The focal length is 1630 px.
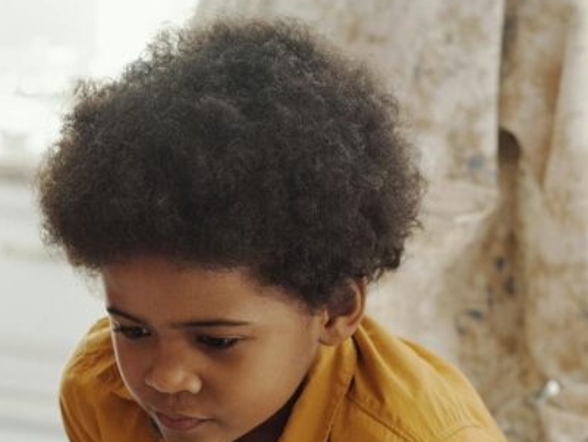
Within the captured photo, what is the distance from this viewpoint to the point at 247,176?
1.30 meters

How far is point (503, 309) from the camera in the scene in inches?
77.1

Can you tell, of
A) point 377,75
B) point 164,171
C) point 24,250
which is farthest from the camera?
point 24,250

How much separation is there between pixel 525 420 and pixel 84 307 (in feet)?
6.42

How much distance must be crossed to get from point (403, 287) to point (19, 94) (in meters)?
2.54

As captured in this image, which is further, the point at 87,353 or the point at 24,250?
the point at 24,250

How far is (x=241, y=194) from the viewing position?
130cm

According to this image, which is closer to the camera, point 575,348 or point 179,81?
point 179,81

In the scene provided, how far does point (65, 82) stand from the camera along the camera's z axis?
4.24m

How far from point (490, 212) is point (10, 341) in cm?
215

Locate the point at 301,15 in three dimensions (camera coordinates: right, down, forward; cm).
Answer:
(1, -24, 194)

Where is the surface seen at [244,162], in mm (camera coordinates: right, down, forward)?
(-40, -46, 1297)

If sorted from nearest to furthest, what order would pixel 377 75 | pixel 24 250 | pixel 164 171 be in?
pixel 164 171 < pixel 377 75 < pixel 24 250

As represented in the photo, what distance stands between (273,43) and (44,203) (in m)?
0.24

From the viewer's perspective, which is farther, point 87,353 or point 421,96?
point 421,96

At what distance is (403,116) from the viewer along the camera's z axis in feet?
6.11

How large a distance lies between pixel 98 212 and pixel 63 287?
246 centimetres

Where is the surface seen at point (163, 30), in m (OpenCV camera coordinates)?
(-0.12, -0.17, 1.46)

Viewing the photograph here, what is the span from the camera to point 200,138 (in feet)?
4.27

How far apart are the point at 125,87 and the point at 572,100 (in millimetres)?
637

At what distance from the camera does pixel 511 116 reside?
191 centimetres

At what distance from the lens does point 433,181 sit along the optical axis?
1863 mm

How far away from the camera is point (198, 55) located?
1.37 m
